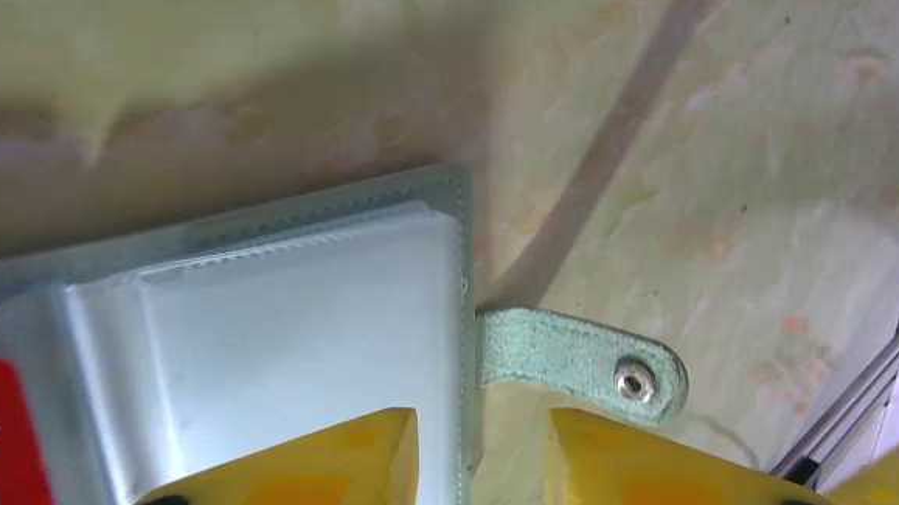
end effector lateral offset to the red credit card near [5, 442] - left 64 mm
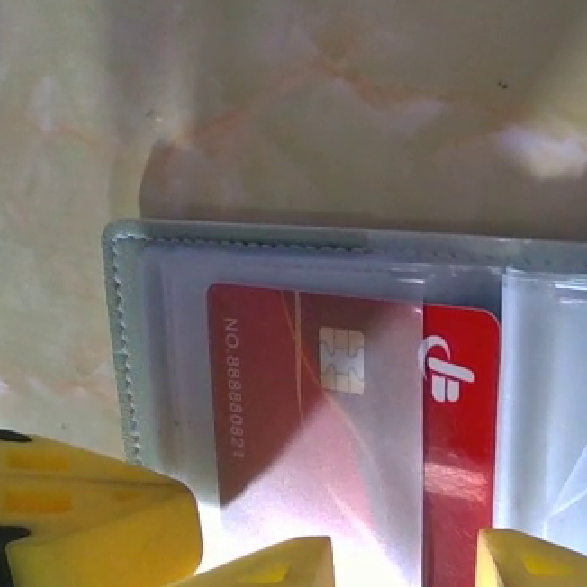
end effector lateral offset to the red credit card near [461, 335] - right 9 mm
